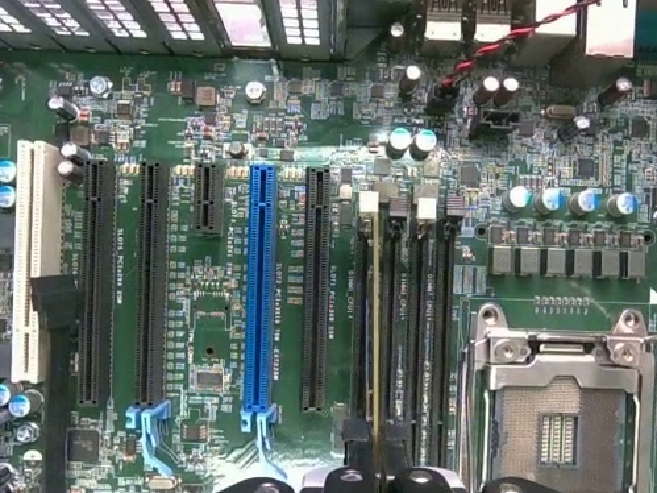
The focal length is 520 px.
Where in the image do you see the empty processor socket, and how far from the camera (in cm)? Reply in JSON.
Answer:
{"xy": [558, 417], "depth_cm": 19.4}

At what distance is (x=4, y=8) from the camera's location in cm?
17.5

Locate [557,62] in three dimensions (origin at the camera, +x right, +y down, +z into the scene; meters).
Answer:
(0.086, -0.069, 0.194)

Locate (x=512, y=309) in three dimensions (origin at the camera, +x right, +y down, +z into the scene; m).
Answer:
(0.072, 0.024, 0.198)

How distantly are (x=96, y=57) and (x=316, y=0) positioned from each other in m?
0.097

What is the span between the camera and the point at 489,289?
19.9 centimetres

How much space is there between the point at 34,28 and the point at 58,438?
14.7cm

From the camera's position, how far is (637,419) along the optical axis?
7.53 inches

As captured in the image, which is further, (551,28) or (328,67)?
(328,67)

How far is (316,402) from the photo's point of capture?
0.623 feet

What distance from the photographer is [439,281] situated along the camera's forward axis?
0.646 feet

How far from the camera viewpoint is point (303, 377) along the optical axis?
0.636 feet

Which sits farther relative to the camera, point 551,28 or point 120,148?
point 120,148

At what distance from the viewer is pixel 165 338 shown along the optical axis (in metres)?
0.200

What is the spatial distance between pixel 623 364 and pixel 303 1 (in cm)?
17.3

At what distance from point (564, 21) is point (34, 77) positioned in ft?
0.639

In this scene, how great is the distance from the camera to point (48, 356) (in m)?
0.182

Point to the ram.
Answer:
(377, 348)
